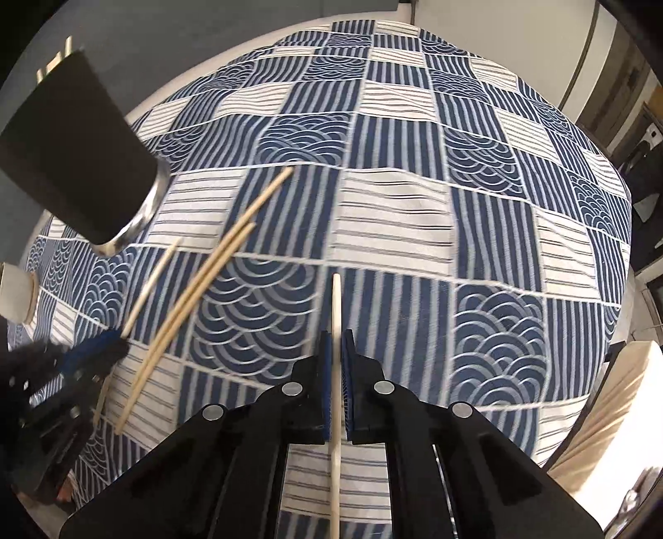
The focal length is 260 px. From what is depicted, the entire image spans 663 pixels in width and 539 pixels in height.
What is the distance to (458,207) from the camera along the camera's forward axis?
151 millimetres

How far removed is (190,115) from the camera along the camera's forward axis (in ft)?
0.735

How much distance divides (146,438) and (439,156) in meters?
0.297

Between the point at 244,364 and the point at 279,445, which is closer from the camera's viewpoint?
the point at 279,445

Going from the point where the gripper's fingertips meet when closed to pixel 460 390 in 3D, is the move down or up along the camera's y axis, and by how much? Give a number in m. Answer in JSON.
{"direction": "down", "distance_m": 0.025}

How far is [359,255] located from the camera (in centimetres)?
14.5

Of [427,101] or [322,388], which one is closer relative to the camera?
[322,388]

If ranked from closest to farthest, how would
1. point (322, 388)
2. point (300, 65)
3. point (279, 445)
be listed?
point (279, 445) < point (322, 388) < point (300, 65)

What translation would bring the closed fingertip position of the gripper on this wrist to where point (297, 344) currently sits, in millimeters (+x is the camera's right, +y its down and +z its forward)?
(-19, 0, 2)

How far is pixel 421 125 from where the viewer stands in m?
0.182

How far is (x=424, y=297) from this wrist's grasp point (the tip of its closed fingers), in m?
0.057

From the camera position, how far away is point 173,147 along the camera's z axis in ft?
0.676

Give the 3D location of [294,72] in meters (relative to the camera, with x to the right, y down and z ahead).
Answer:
(-0.044, -0.247, 0.235)

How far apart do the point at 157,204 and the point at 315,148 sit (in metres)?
0.143

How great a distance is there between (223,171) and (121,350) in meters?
0.159

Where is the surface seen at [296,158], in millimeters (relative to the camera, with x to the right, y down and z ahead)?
(-25, -88, 176)

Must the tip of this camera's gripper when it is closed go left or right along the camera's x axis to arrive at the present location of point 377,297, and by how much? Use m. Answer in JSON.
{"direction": "right", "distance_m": 0.024}

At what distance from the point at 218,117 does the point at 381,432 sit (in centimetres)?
29.4

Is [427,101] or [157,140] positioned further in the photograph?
[157,140]

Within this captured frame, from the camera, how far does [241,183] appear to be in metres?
0.173

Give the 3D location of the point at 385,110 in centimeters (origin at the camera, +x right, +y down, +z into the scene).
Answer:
(5.0, -15.1, 19.3)

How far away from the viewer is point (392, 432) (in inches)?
2.43

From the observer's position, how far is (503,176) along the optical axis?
0.159 meters

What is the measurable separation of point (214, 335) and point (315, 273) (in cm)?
7.0

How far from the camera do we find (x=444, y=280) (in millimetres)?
136

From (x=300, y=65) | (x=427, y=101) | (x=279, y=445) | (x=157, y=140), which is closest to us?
(x=279, y=445)

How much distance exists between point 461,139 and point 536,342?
17.0 cm
